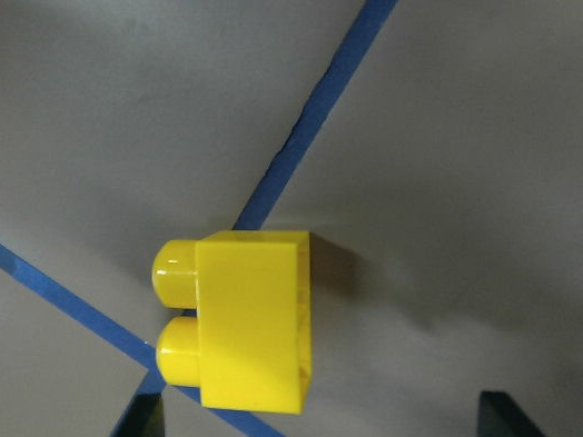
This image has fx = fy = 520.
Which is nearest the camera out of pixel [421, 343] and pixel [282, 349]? Pixel [282, 349]
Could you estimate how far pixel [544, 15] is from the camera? About 18.0 centimeters
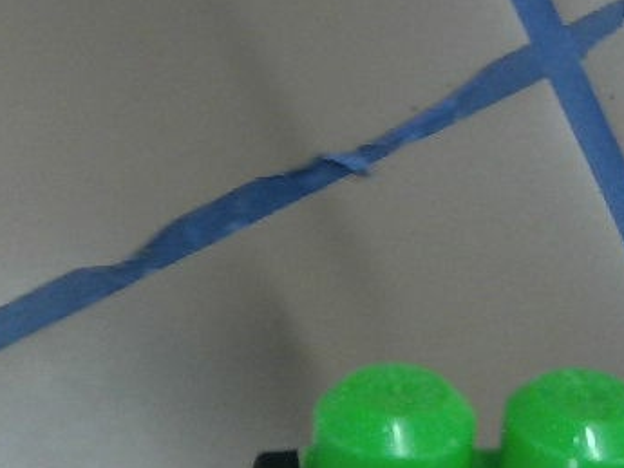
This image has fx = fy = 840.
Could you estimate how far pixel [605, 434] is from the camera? About 13.2 centimeters
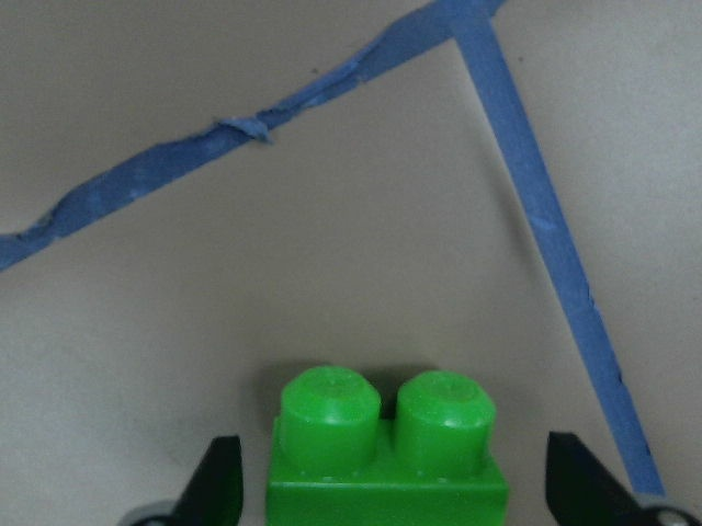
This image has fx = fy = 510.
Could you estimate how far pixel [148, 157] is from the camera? About 13.3 centimeters
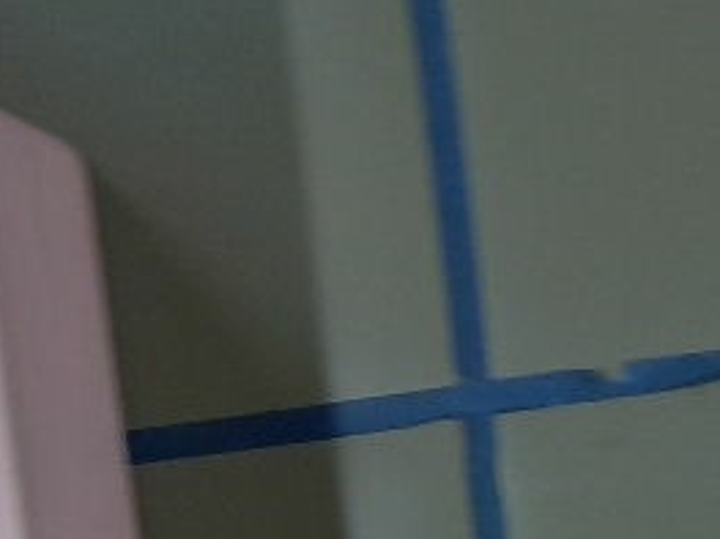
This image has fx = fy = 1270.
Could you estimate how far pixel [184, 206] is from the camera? About 33.4 centimeters
